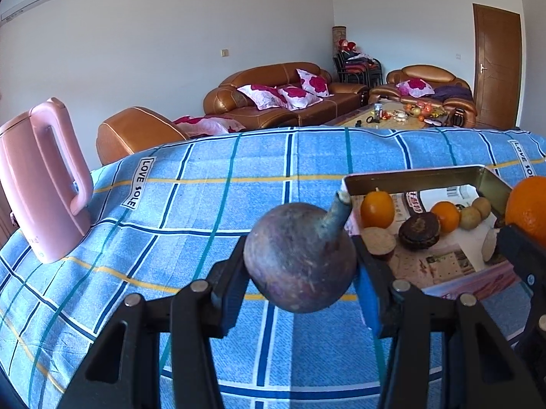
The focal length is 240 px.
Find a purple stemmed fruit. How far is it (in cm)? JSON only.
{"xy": [299, 255], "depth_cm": 8.1}
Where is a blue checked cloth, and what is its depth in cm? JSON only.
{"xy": [320, 364], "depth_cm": 11.8}
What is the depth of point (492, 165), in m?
0.266
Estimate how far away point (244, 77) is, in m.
2.390
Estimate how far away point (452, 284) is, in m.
0.113
